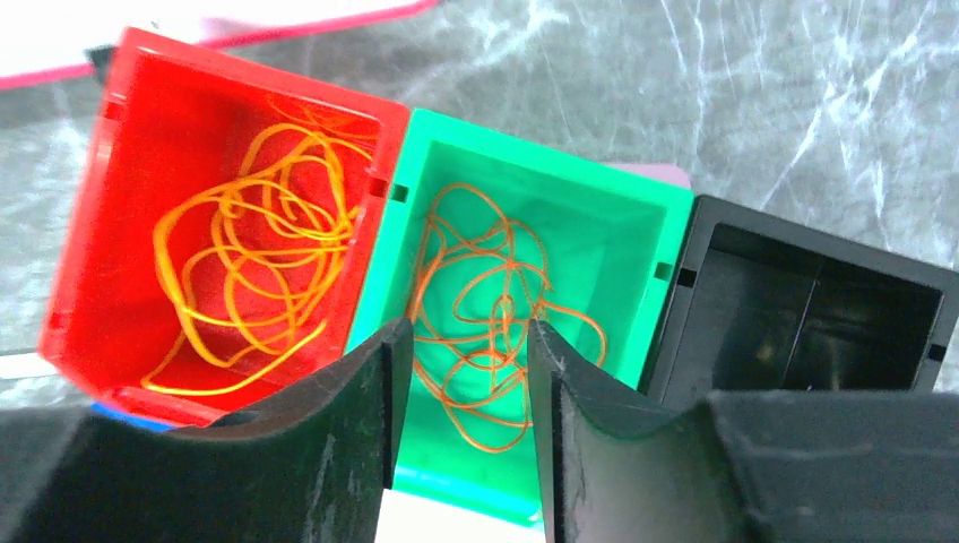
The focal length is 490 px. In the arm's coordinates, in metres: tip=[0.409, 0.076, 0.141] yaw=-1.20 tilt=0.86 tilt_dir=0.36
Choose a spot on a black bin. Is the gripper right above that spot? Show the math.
Black bin: pixel (804, 311)
Spot straight below the gripper: (477, 299)
Error right in the picture ≈ 0.187 m
Error up in the picture ≈ -0.006 m
Picture right, in the arm's axes = (cos(yaw), sin(yaw)) = (cos(-1.20), sin(-1.20)) = (0.362, -0.932)
Picture up, in the arm's axes = (-sin(yaw), cos(yaw)) = (0.932, 0.362)
Move = error right × picture right + error up × picture up = 0.187 × (0.362, -0.932) + (-0.006) × (0.932, 0.362) = (0.062, -0.176) m
Goal = tip + move = (0.409, 0.076) + (0.062, -0.176) = (0.471, -0.100) m
Distance to move = √(0.062² + (-0.176)²) = 0.187 m
Lined up (within 0.02 m)? 0.187 ≥ 0.02, so no
